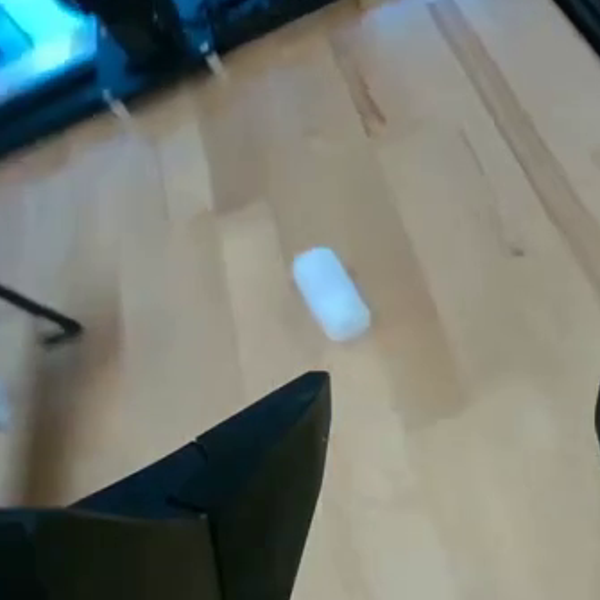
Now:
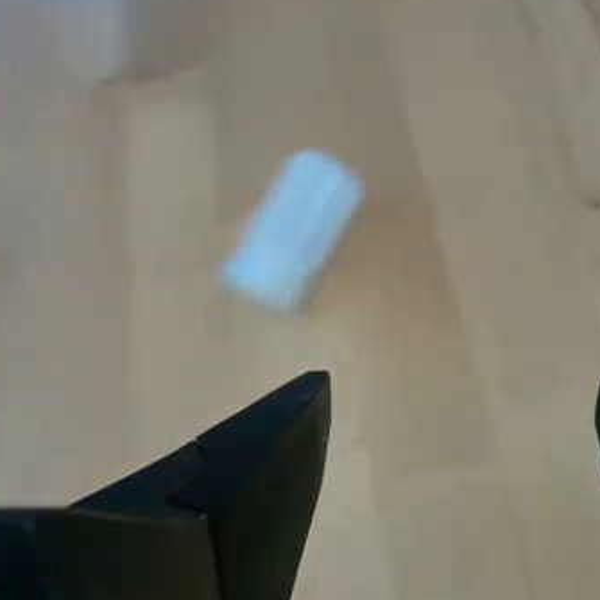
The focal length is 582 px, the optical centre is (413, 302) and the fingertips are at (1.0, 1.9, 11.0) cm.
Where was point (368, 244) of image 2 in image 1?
[384, 299]
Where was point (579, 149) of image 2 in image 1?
[505, 222]
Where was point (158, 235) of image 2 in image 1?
[251, 312]
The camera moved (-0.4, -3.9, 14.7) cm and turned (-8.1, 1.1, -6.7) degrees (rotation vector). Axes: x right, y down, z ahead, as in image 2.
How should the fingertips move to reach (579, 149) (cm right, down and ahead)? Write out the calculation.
Match in image 1: (505, 222)
Lens distortion: small
Corrected for the turn = (505, 222) rotated by (8.1, -1.1, 6.7) degrees = (510, 148)
Disparity in x = 510 - 579 = -69 px
Pixels from centre = 510 - 413 = 97 px
Depth = (focal length * move right - pixels from centre * move ahead) / disparity = (582 * (-0.4) - 97 * 14.7) / (-69) = (-232.8 - 1425.9) / (-69) = -1658.7 / (-69) = 24.0 cm
Right of the camera = (x - centre x) * depth / focal length = (579 - 413) * 24.0 / 582 = 6.8 cm
Down from the camera = (y - centre y) * depth / focal length = (149 - 302) * 24.0 / 582 = -6.3 cm
Offset = (right, down, depth) - fingertips = (6.8, -6.3, 24.0) - (1.0, 1.9, 11.0) = (5.8, -8.2, 13.0) cm
Between the fingers? no
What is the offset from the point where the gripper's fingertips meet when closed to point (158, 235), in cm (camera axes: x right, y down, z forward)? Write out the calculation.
Match in image 1: (251, 312)
Lens distortion: small
Corrected for the turn = (251, 312) rotated by (8.1, -1.1, 6.7) degrees = (242, 209)
Disparity in x = 242 - 158 = 84 px
Pixels from centre = 242 - 413 = -171 px
Depth = (focal length * move right - pixels from centre * move ahead) / disparity = (582 * (-0.4) - (-171) * 14.7) / 84 = (-232.8 - (-2513.7)) / 84 = 2280.9 / 84 = 27.2 cm
Right of the camera ≈ -12.0 cm
Down from the camera ≈ -3.2 cm
Offset = (right, down, depth) - fingertips = (-12.0, -3.2, 27.2) - (1.0, 1.9, 11.0) = (-13.0, -5.1, 16.2) cm
Between the fingers? no
